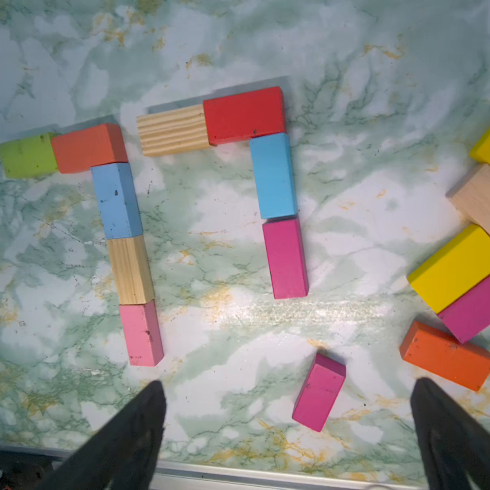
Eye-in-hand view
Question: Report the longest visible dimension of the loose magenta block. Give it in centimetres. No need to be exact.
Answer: 7

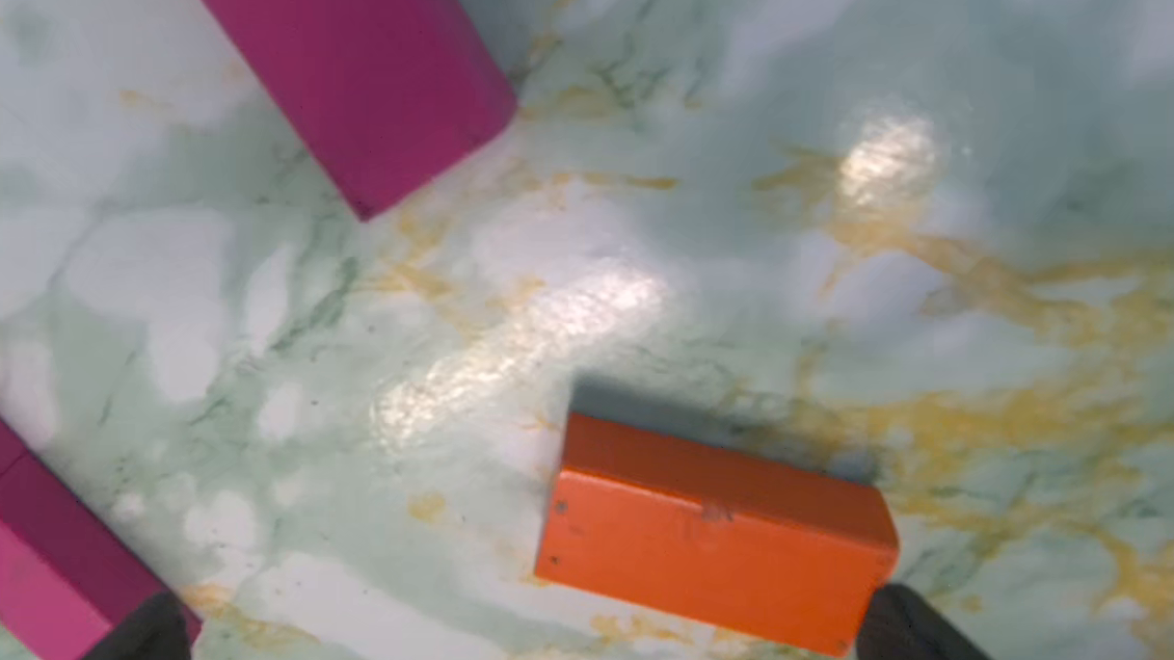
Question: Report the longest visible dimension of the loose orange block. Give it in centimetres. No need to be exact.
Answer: 6

